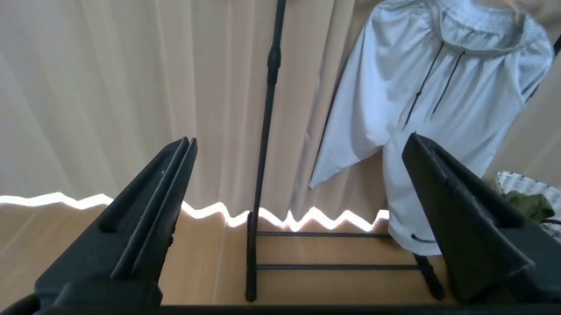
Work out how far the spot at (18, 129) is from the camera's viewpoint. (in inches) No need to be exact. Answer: 38 inches
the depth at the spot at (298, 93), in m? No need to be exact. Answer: 0.90 metres
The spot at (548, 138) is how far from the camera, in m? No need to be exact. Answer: 1.05 metres
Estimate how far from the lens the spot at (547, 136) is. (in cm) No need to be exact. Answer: 105 centimetres
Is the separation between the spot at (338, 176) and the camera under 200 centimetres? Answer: yes
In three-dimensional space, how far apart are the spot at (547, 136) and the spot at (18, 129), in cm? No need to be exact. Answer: 189 centimetres
